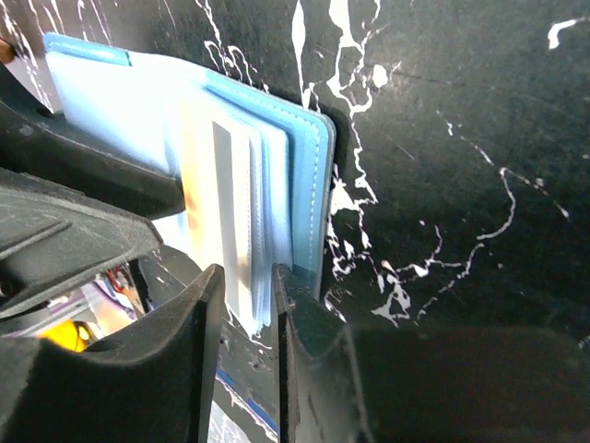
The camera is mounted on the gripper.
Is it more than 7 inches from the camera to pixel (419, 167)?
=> No.
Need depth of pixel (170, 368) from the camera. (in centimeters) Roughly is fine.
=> 7
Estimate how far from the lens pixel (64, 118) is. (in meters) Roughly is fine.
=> 0.19
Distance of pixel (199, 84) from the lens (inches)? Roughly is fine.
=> 6
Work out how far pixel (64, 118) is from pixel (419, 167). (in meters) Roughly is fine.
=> 0.17
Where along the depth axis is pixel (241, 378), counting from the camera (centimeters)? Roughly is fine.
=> 26
